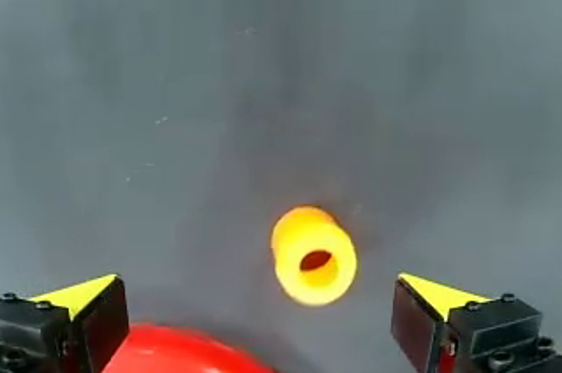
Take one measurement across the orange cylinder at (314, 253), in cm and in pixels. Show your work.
Actual size ≈ 2.8 cm
Opposite edges: (281, 286), (341, 227)
Size in pixels = sqrt((341 - 281)^2 + (286 - 227)^2) = 84 px
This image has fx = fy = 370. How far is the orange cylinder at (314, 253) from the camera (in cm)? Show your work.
Distance from the camera = focal length * actual size / size in pixels = 370 * 2.8 / 84 = 12.3 cm
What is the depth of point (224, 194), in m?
0.17
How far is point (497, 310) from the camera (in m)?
0.07
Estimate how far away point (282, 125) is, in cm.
17.4
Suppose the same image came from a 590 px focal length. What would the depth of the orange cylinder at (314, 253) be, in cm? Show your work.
Distance from the camera = focal length * actual size / size in pixels = 590 * 2.8 / 84 = 19.7 cm
